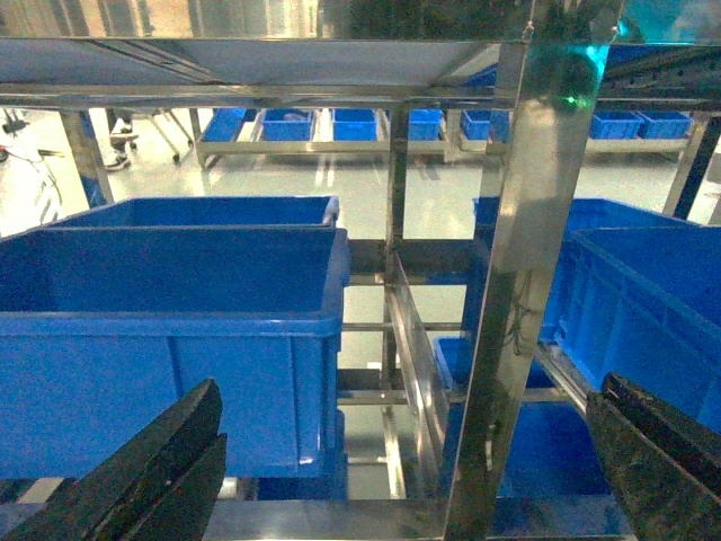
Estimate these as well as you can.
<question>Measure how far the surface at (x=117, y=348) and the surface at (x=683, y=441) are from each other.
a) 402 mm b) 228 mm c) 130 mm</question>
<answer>a</answer>
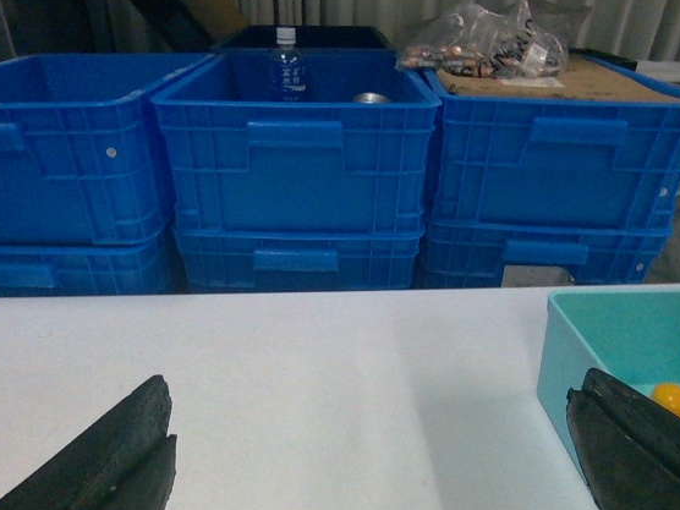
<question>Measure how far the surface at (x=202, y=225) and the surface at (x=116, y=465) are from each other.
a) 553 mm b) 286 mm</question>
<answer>a</answer>
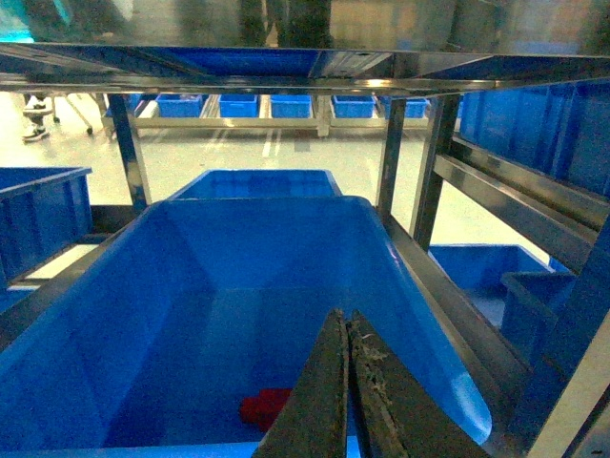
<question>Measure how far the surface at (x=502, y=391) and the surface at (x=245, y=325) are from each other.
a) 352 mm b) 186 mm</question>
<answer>a</answer>
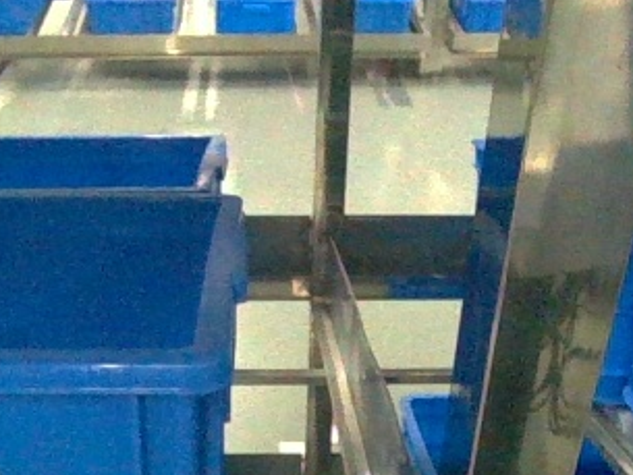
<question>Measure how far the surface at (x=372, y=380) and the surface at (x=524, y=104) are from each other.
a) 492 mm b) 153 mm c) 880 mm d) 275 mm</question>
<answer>a</answer>
